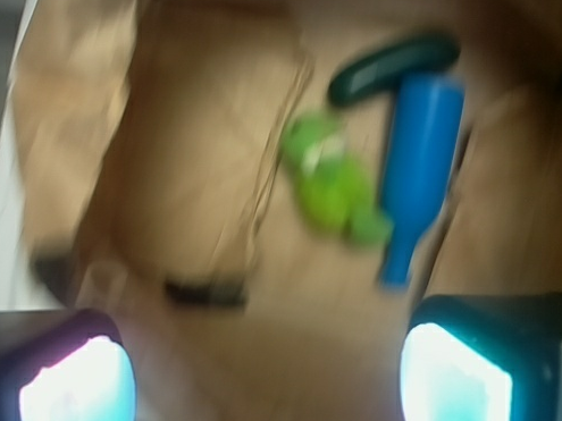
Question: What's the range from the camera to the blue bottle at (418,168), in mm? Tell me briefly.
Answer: 184mm or so.

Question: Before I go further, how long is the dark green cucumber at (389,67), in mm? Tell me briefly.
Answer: Looks like 70mm.

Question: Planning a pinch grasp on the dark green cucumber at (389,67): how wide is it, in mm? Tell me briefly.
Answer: I'd estimate 23mm.

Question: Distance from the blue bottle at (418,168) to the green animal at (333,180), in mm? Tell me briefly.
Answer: Around 44mm, point to point.

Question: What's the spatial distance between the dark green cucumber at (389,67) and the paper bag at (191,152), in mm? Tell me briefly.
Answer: It comes to 116mm.

